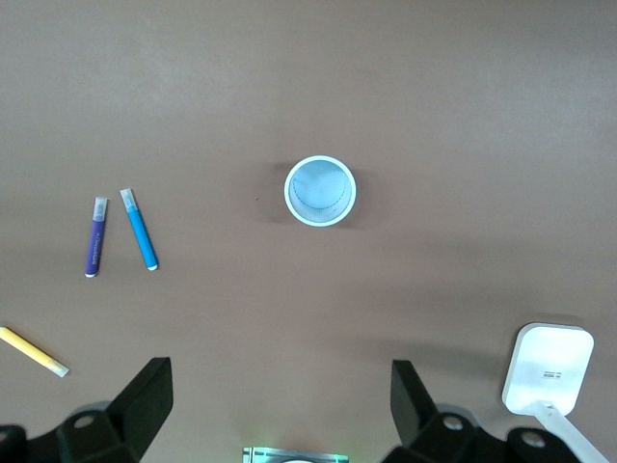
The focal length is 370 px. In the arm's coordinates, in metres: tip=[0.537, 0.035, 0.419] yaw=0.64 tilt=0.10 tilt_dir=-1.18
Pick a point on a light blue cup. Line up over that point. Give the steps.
Light blue cup: at (320, 183)
Spot straight below the gripper: (306, 224)
Gap right in the picture ~ 0.020 m
Gap up in the picture ~ 0.046 m
Picture right, in the arm's axes = (cos(yaw), sin(yaw)) = (cos(0.64), sin(0.64)) = (0.802, 0.597)
Picture up, in the arm's axes = (-sin(yaw), cos(yaw)) = (-0.597, 0.802)
Move = gap right * picture right + gap up * picture up = 0.020 * (0.802, 0.597) + 0.046 * (-0.597, 0.802) = (-0.011, 0.049) m
Goal = tip + move = (0.537, 0.035) + (-0.011, 0.049) = (0.526, 0.084) m
Distance to move = sqrt((-0.011)**2 + 0.049**2) = 0.050 m
Lined up before moving (within 0.02 m)? 0.050 >= 0.02, so no
